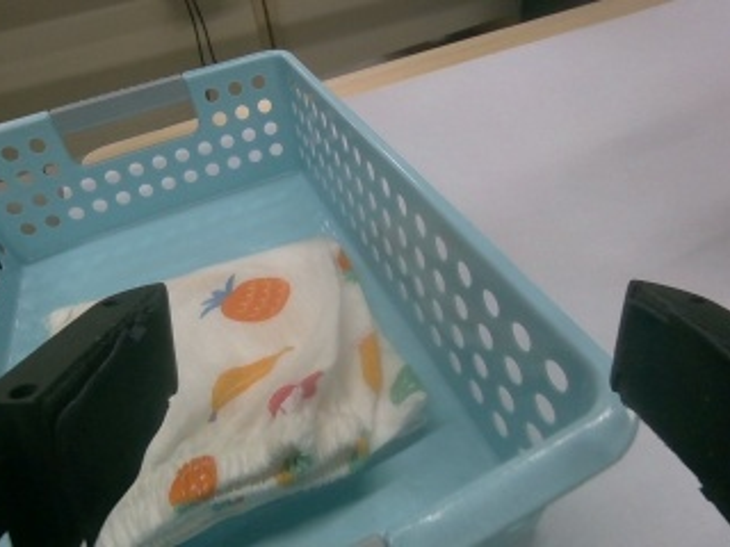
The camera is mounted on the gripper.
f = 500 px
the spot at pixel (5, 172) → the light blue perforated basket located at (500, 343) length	29 centimetres
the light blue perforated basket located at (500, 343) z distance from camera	16 centimetres
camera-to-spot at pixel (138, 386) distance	8 centimetres
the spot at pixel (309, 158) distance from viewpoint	31 centimetres
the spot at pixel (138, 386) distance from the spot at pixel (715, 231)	30 centimetres
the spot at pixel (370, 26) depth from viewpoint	154 centimetres
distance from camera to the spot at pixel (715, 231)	27 centimetres
